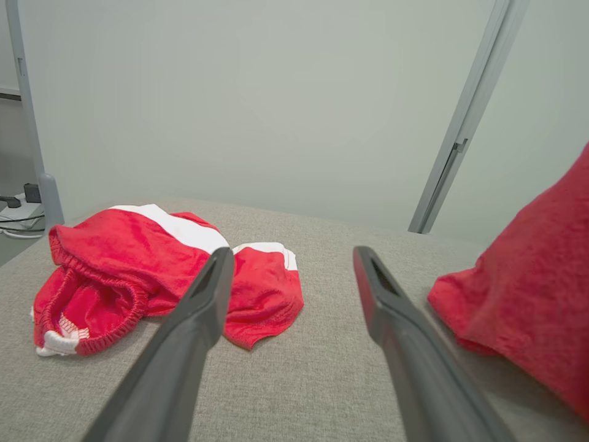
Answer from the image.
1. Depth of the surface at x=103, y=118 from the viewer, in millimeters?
It's roughly 677 mm from the lens.
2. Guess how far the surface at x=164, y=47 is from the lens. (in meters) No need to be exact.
Maybe 0.61 m.
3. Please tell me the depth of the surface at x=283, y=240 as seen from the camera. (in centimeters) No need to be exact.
I'd estimate 40 cm.
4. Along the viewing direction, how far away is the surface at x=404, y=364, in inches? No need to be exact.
It's about 3 in away.
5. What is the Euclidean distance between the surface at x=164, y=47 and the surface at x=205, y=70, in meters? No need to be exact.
They're about 0.09 m apart.
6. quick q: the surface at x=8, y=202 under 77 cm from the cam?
no
